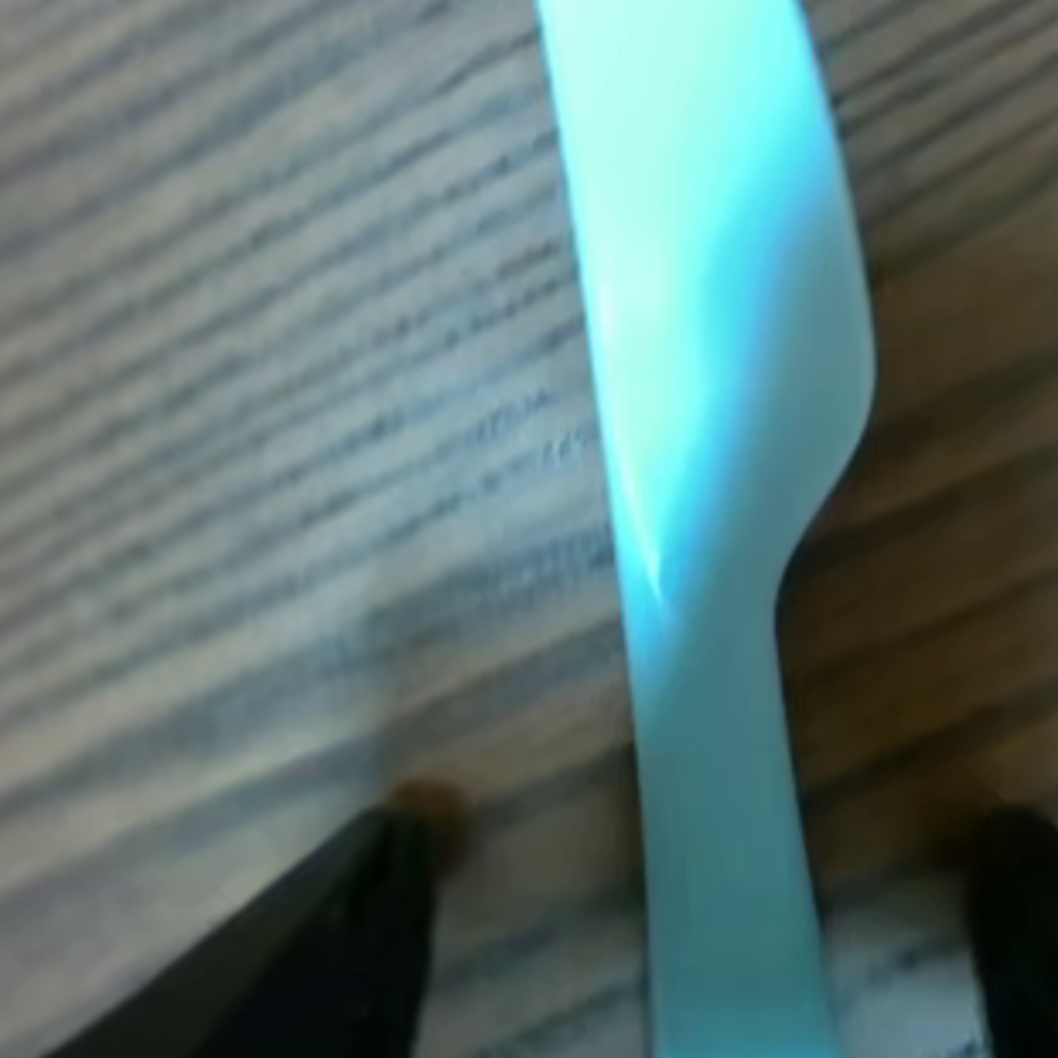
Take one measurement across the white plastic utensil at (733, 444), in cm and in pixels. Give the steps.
Real span ≈ 2.1 cm
Edges: (610, 460), (861, 429)
Span in pixels = √((861 - 610)² + (460 - 429)²) = 253 px
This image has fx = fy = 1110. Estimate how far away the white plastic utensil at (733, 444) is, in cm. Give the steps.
Depth = focal length · real span / span in pixels = 1110 · 2.1 / 253 = 9.2 cm
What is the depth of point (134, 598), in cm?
9.8
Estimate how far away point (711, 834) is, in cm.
9.5
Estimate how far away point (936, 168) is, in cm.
9.1
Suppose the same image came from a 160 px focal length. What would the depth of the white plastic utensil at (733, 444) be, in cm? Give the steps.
Depth = focal length · real span / span in pixels = 160 · 2.1 / 253 = 1.3 cm
